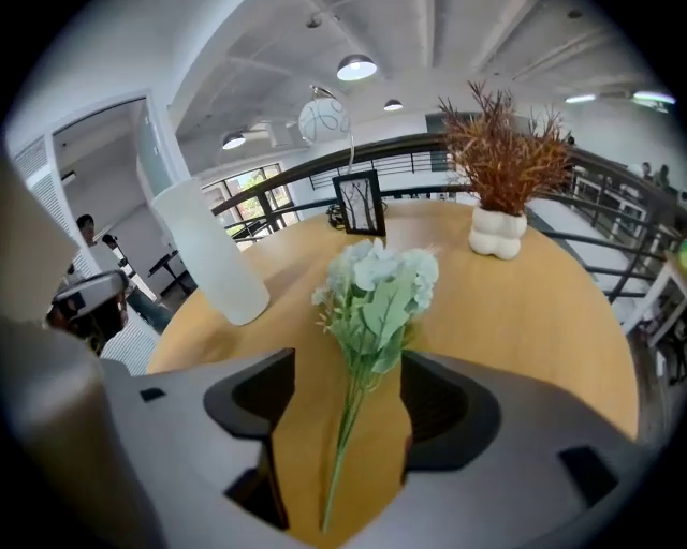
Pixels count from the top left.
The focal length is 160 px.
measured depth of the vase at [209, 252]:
18.1 centimetres
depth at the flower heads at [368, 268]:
12.8 centimetres
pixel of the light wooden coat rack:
can't see any light wooden coat rack
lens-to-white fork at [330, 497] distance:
can't see any white fork
